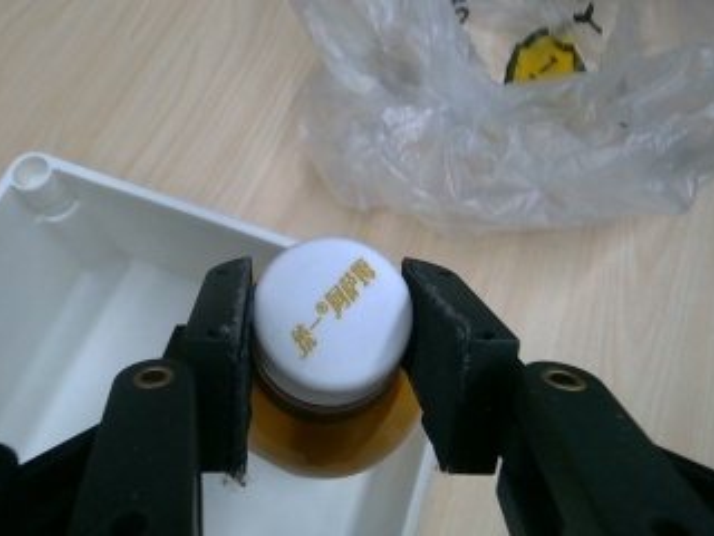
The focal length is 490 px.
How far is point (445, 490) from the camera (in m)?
0.229
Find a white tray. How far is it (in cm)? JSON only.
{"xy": [54, 302], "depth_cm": 25.5}
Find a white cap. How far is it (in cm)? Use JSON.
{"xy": [333, 318], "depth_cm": 8.8}
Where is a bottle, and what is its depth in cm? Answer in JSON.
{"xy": [340, 360], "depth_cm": 8.5}
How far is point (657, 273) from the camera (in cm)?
26.5
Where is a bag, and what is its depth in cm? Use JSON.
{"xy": [503, 115], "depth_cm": 24.4}
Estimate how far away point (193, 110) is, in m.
0.314
